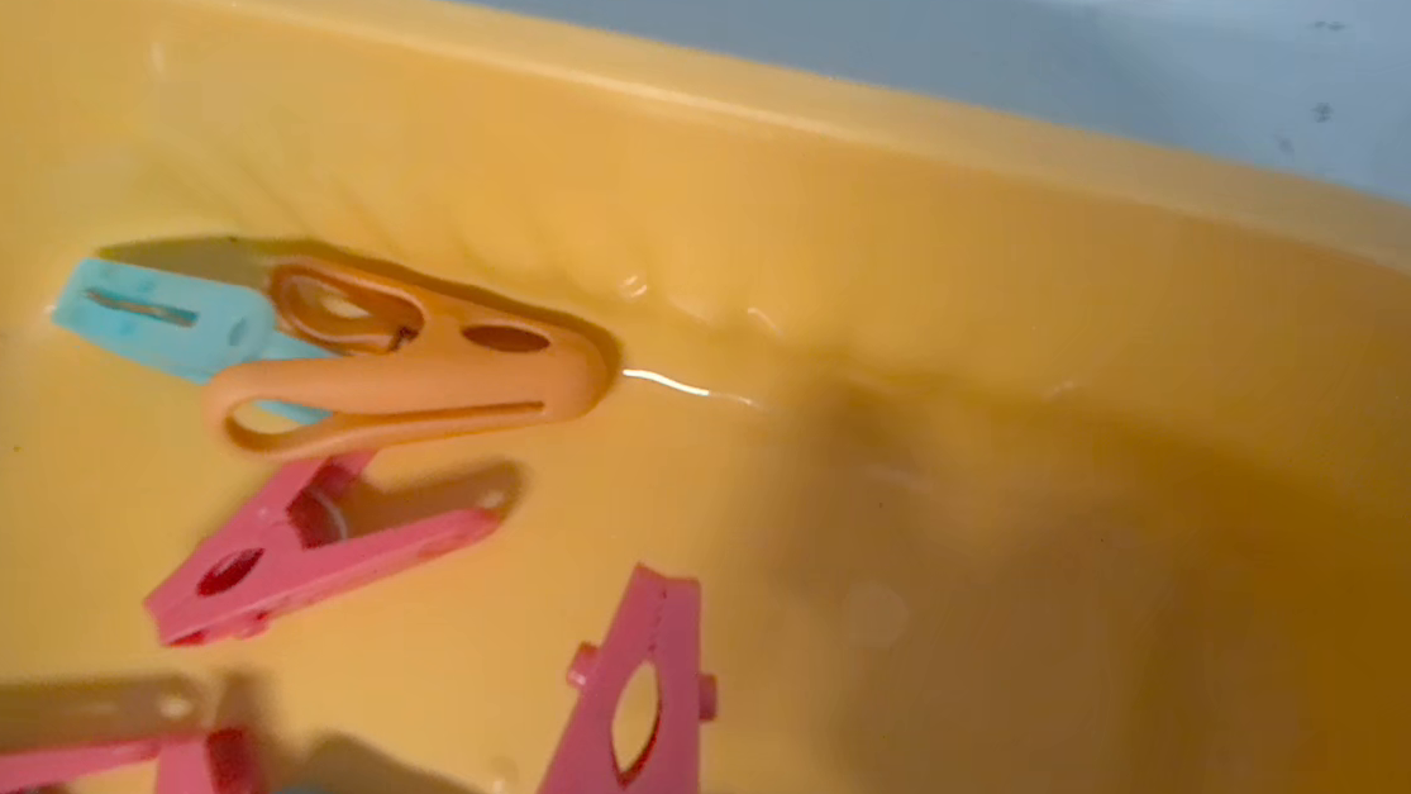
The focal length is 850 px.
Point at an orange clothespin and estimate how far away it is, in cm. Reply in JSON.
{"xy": [465, 365], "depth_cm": 13.0}
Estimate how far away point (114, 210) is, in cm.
14.3
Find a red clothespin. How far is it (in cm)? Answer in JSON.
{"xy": [280, 555], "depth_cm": 13.6}
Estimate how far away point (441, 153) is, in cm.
10.8
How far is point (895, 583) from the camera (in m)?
0.139
